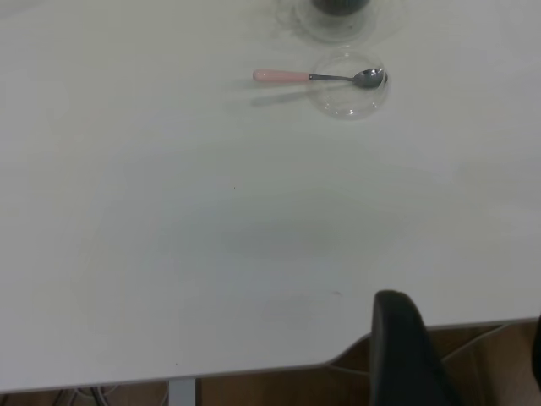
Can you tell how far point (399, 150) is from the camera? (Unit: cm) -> 53.4
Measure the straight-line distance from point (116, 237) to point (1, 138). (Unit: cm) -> 17.9
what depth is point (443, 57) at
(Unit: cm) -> 57.9
